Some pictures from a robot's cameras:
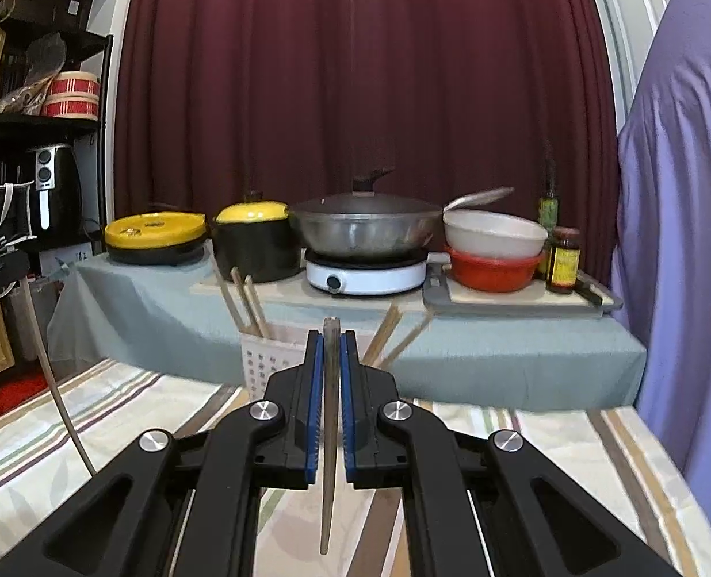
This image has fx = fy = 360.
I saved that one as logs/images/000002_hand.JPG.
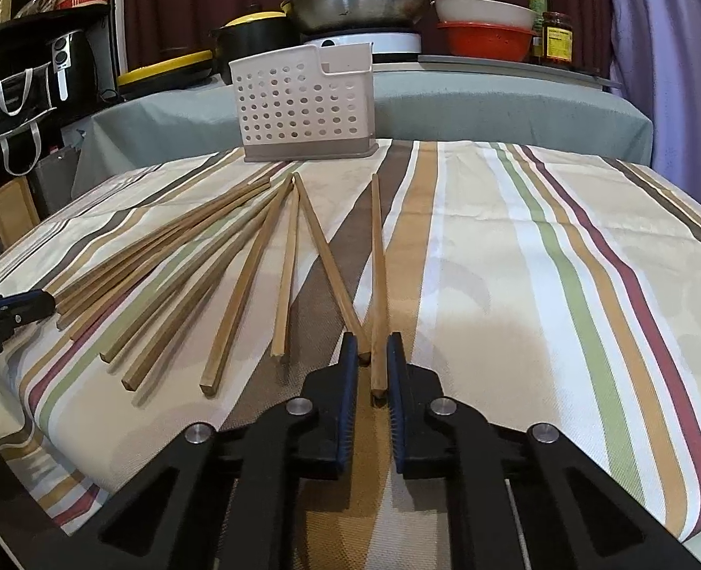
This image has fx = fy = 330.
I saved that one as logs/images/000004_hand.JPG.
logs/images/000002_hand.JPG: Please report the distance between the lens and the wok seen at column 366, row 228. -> Estimated at 59.9 centimetres.
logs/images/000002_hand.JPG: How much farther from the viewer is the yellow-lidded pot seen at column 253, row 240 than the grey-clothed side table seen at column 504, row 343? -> About 18.1 centimetres further away.
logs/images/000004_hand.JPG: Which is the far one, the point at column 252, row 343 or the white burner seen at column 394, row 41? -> The white burner seen at column 394, row 41 is the more distant one.
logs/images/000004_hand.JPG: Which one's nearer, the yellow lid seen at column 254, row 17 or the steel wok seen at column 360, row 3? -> The steel wok is the nearer one.
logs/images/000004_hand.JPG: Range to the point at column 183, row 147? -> It's 60.4 centimetres away.
